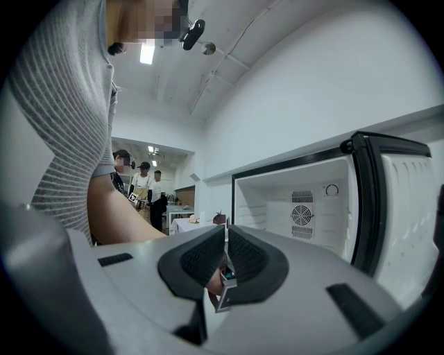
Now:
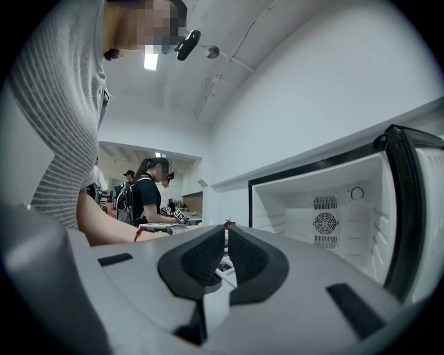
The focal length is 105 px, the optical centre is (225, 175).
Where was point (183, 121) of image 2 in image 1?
[177, 115]
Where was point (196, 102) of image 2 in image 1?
[191, 96]
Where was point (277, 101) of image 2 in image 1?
[269, 100]
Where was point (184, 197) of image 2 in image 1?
[176, 191]
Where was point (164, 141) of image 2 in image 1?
[158, 134]
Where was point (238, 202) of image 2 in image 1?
[228, 196]
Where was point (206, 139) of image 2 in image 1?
[199, 133]
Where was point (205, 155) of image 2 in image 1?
[197, 150]
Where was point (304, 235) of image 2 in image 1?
[283, 225]
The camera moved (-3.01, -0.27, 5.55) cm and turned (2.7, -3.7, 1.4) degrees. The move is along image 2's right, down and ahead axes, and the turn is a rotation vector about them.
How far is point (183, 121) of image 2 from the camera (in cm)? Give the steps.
In image 1: (177, 115)
Lens distortion: too large to triangulate
Depth ≈ 223.9 cm
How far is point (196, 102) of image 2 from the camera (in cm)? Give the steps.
In image 1: (191, 96)
Lens distortion: too large to triangulate
Depth ≈ 211.1 cm
